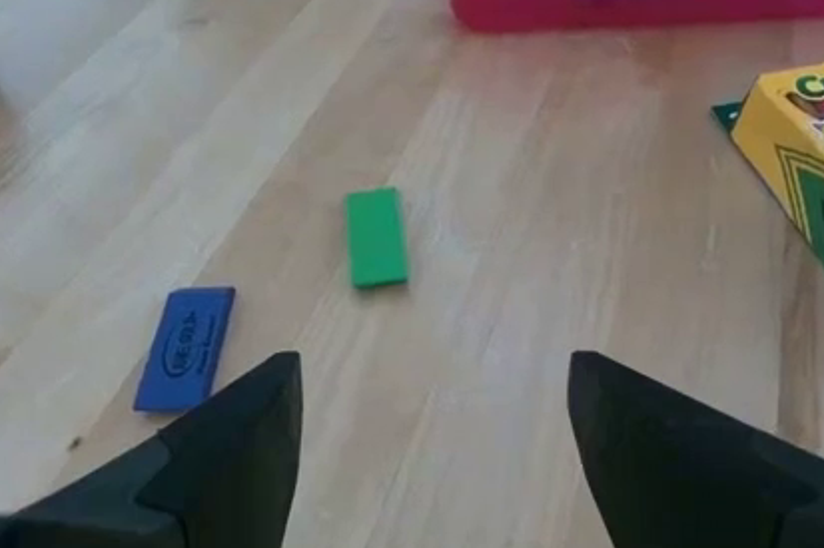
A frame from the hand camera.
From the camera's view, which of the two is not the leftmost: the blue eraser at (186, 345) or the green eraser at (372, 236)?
the green eraser
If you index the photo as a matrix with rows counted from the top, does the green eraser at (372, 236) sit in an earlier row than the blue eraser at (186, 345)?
yes
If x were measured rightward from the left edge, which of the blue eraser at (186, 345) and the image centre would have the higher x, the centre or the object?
the centre
